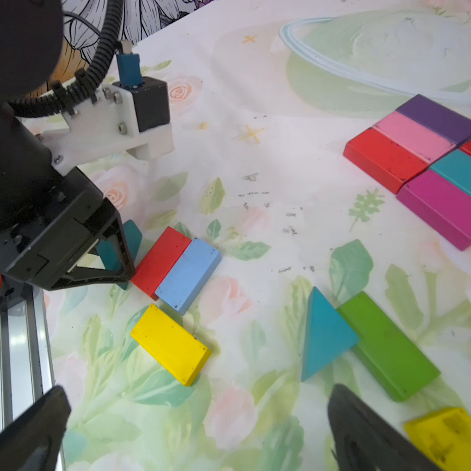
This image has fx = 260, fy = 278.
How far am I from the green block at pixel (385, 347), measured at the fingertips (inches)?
5.5 in
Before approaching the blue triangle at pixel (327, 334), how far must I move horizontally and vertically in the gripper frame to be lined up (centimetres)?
Right 8.0 cm, down 3.2 cm
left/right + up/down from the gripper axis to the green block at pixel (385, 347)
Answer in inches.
Right 4.7 in, down 1.6 in
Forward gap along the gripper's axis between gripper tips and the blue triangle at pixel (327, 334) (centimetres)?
6.3 cm
